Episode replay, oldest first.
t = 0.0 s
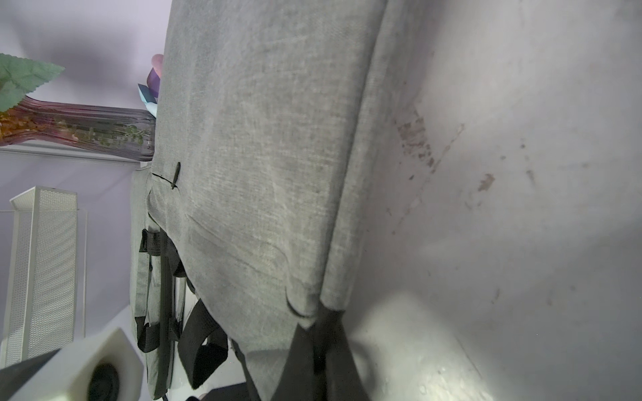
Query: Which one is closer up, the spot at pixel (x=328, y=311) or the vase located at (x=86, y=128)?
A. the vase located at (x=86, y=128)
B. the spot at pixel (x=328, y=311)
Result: B
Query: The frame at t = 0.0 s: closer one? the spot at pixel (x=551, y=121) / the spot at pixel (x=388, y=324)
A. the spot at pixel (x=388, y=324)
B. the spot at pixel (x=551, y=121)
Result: B
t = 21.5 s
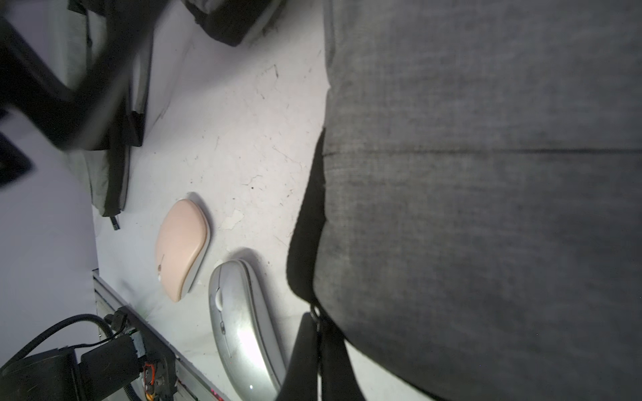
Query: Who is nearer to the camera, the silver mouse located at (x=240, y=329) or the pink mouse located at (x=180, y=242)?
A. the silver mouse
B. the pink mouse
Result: A
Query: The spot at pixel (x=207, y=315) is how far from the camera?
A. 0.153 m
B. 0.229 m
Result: B
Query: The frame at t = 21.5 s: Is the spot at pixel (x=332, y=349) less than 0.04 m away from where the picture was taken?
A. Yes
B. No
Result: B
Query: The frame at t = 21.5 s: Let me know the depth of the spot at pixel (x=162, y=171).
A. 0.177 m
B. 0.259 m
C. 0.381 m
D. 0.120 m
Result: B
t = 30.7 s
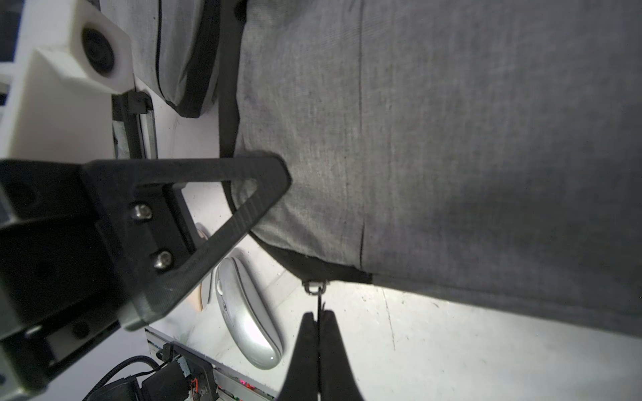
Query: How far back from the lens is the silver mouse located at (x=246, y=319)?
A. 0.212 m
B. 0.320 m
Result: A
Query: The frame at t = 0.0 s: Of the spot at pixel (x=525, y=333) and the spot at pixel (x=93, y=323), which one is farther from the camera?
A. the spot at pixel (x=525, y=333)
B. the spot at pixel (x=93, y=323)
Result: B
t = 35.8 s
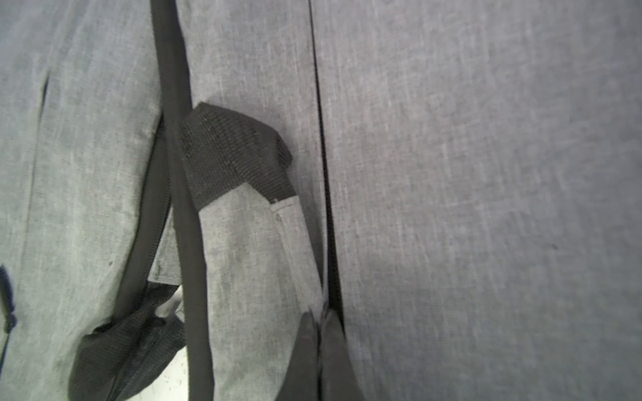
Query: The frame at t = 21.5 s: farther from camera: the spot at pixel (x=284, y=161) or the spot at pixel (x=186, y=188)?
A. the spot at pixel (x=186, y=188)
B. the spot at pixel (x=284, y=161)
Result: A
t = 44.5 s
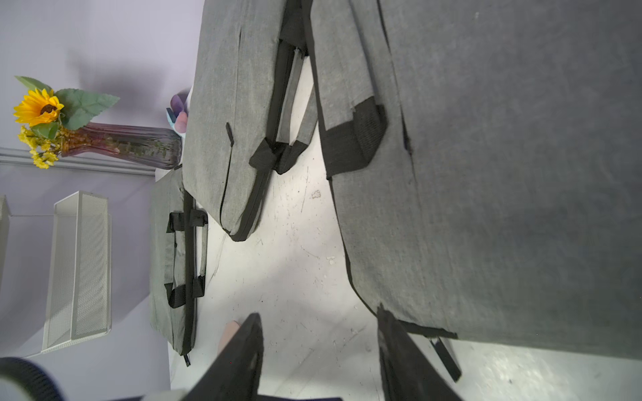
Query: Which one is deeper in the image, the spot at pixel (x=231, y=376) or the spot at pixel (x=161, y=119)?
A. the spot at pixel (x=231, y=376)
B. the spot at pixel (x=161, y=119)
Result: B
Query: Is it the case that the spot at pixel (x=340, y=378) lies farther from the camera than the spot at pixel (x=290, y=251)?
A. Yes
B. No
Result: B
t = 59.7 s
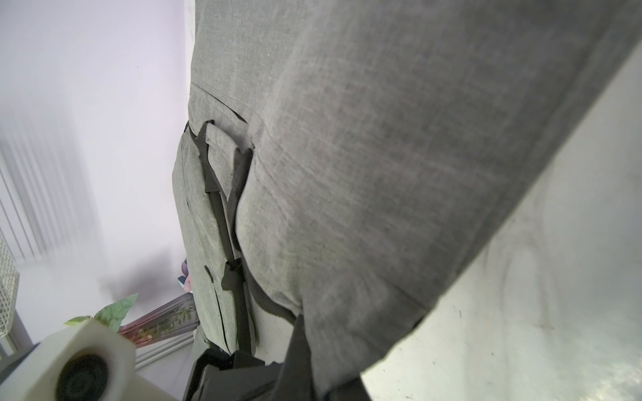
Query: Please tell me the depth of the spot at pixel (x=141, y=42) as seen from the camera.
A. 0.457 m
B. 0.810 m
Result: A
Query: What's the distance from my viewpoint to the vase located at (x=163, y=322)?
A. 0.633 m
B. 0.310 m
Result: A
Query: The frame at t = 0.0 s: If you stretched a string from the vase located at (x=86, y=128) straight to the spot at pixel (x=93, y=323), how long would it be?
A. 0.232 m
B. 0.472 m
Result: B
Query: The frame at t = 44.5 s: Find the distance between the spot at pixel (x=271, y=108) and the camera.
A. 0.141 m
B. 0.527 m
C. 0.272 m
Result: C
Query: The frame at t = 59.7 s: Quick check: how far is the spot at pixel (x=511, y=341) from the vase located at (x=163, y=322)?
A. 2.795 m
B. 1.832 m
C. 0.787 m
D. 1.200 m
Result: C
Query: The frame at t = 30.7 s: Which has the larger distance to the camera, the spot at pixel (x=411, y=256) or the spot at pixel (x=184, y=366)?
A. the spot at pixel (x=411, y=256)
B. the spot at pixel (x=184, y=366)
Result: B
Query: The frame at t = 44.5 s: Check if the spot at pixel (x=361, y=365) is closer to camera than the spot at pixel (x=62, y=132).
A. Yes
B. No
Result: A
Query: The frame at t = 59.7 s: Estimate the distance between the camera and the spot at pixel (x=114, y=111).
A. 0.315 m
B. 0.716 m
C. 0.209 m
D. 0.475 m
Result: D
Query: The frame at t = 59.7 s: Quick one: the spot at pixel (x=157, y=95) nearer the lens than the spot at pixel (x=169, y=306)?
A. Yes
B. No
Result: A
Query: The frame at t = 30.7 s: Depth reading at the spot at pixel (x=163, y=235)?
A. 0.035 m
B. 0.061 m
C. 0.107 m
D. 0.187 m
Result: C
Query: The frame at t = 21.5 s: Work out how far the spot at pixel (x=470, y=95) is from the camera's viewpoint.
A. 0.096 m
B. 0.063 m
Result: B
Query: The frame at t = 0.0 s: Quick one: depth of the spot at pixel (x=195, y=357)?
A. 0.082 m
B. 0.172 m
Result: B
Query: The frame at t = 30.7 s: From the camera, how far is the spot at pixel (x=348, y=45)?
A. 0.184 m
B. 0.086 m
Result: B
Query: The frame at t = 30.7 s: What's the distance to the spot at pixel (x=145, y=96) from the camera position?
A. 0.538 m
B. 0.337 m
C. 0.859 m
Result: B
